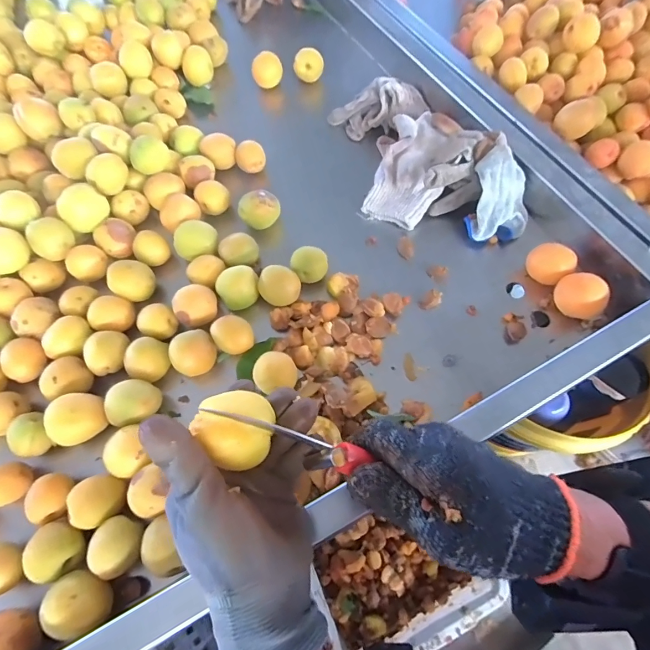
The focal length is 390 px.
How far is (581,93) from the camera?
49.6 cm

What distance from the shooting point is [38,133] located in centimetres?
48.2

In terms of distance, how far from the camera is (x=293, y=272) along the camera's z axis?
40.1cm

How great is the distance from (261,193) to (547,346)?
1.145 ft

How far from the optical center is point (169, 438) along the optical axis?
0.660 feet

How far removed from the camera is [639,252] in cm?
37.8

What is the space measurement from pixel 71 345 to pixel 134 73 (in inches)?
16.33

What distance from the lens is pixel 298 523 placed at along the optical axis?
0.24 metres

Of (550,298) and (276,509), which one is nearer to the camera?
(276,509)

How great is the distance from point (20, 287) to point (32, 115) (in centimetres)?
22.8

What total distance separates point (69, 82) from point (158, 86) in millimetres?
130

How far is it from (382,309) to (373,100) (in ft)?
1.03

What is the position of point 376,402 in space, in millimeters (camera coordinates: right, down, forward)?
(49, 72, 362)

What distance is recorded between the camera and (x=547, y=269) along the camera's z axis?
40.4 centimetres

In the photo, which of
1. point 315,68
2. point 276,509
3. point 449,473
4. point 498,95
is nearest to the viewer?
point 449,473

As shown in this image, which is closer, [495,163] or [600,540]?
[600,540]

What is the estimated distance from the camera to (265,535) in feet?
0.66

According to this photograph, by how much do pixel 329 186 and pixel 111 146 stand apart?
277 millimetres

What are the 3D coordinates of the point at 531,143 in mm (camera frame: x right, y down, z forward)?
(240, -210, 447)

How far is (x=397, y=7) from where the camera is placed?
0.59 metres

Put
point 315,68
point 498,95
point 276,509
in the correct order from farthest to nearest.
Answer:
point 315,68, point 498,95, point 276,509

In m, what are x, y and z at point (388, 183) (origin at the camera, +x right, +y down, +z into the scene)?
(0.078, -0.173, 0.471)

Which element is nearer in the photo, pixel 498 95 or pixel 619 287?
pixel 619 287
